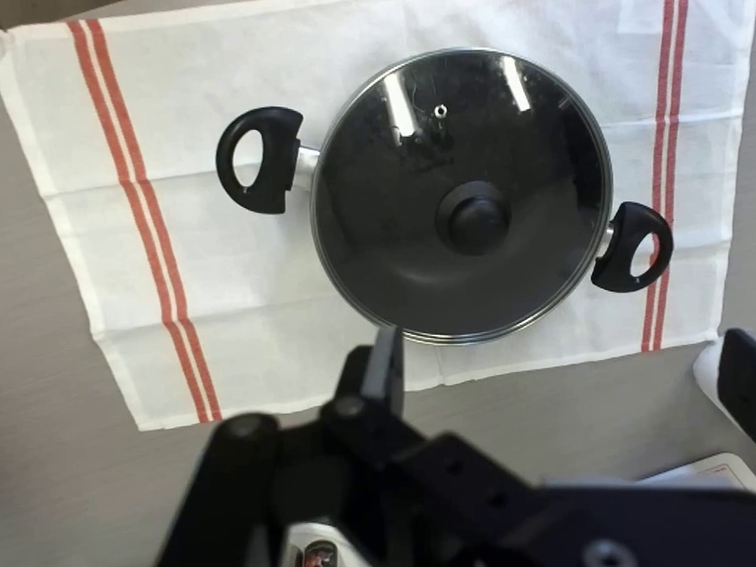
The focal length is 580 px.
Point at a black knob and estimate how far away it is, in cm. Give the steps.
Pixel: (472, 215)
Edge pixels: (436, 218), (510, 218)
Size in pixels = 510 - 436 = 74 px
True size ~ 5.9 cm
Distance = focal length * true size / size in pixels = 580 * 5.9 / 74 = 46.2 cm
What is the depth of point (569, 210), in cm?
47.5
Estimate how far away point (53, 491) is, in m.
0.645
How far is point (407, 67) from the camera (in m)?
0.429
